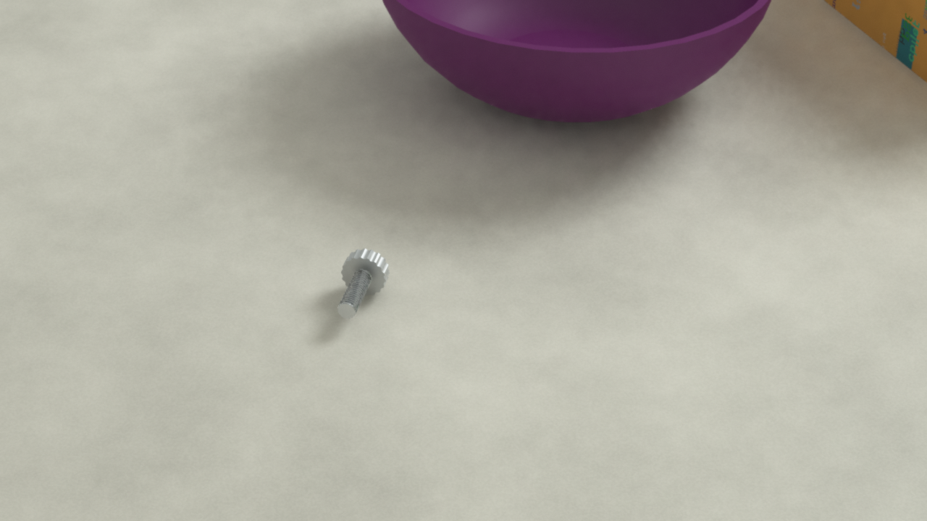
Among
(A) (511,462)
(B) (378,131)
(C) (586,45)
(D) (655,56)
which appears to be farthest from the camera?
(C) (586,45)

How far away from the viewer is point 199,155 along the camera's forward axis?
0.695 meters

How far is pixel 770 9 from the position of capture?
793 millimetres

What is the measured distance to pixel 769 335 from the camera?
0.613 m

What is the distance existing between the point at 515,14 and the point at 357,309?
0.202m

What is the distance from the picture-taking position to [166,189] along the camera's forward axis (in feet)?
2.217

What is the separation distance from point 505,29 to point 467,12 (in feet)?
0.053

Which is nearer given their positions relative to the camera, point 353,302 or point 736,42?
point 353,302

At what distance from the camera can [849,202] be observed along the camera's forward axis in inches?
26.64

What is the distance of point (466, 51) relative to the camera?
0.670 m

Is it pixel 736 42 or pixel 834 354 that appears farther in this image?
pixel 736 42

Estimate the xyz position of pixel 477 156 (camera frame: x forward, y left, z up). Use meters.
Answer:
(0.697, -0.005, 0.036)

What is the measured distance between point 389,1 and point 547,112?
67 millimetres

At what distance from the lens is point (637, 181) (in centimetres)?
68.5

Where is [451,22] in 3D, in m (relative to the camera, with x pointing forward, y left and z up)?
(0.754, 0.004, 0.090)

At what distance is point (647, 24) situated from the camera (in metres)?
0.764
